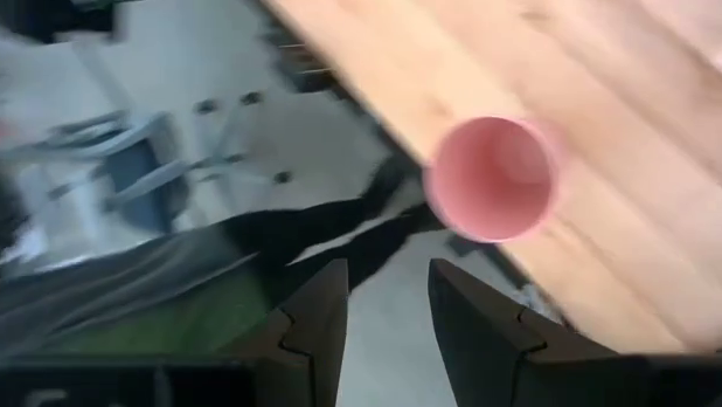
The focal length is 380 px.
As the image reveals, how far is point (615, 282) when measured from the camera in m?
0.293

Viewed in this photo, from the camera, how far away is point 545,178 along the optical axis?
0.987 ft

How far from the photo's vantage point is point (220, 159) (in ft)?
5.554

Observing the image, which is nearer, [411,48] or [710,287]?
[710,287]

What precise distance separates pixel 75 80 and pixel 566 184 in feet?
8.302

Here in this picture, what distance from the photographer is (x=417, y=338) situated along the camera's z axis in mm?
1253

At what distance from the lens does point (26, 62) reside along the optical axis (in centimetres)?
199.8

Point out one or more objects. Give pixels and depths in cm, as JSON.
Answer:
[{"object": "pink cup", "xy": [491, 180], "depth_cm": 30.3}]

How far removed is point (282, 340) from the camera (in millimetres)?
61

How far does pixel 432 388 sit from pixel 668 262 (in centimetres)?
115.8

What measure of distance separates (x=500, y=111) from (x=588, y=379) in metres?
0.297

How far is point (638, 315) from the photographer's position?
0.949ft

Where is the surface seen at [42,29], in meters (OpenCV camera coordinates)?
(-0.513, -0.280, 0.604)

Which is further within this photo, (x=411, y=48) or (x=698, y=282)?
(x=411, y=48)

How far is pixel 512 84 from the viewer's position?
301mm

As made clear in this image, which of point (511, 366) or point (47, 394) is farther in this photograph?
point (511, 366)

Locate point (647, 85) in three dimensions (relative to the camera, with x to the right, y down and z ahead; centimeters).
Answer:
(19.1, -7.8, 25.1)

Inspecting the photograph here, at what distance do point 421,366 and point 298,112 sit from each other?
0.975m
